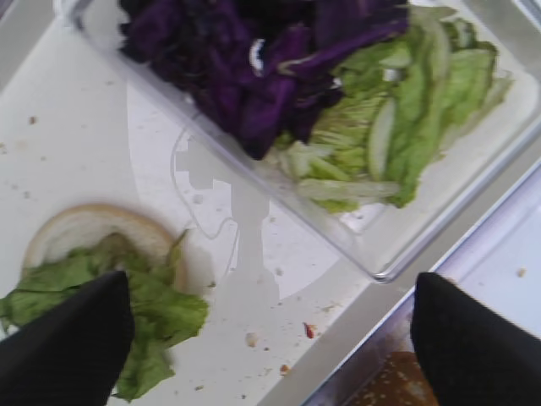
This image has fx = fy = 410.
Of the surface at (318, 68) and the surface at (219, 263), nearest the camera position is the surface at (318, 68).
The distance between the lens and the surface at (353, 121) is 21.9 centimetres.
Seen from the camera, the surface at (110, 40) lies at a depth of 18.9 centimetres.
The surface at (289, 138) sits 21.9 centimetres from the camera.
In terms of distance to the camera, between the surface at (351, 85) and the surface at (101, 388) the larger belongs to the surface at (351, 85).
